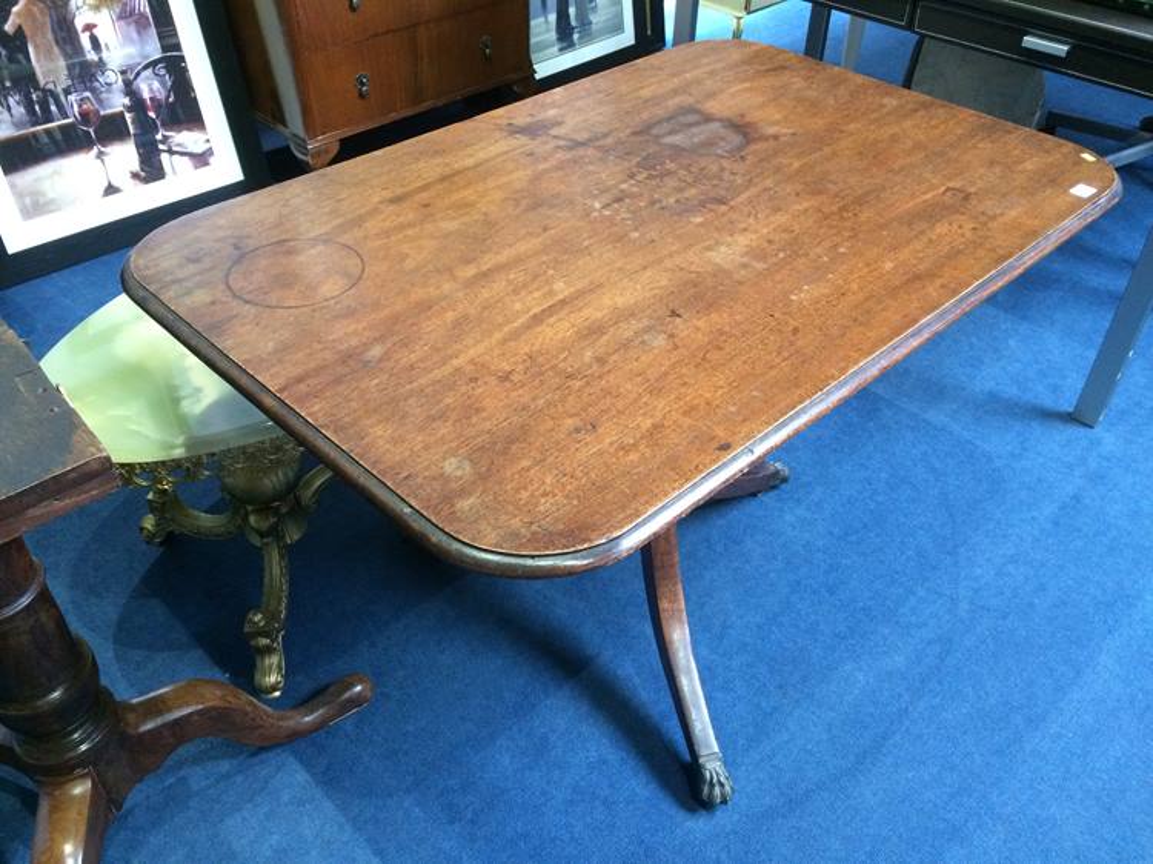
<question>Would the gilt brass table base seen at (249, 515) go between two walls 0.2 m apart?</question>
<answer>No</answer>
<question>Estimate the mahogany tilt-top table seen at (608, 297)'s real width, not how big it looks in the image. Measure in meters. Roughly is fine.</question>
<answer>1.0 m wide.</answer>
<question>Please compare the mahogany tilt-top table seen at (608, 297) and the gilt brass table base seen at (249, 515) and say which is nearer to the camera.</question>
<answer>the mahogany tilt-top table</answer>
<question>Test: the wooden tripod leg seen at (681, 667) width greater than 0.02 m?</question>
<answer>Yes</answer>
